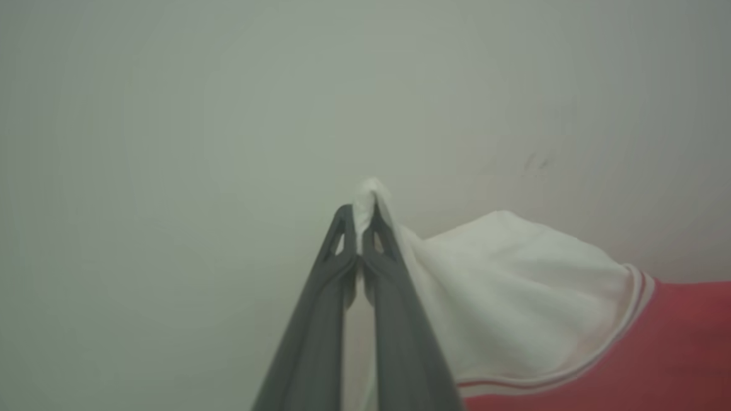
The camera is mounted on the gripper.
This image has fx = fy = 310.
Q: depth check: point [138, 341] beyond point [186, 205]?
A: yes
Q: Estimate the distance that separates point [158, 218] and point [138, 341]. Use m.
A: roughly 0.108 m
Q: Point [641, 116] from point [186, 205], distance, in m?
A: Roughly 0.301 m in a straight line.
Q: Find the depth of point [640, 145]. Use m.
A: Somewhere near 0.195 m.
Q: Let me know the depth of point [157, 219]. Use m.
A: I'd say 0.202 m.
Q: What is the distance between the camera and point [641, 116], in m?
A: That's 0.190 m.
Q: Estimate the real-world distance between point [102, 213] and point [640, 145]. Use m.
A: Somewhere around 0.356 m.
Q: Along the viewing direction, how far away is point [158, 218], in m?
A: It's roughly 0.202 m from the lens.
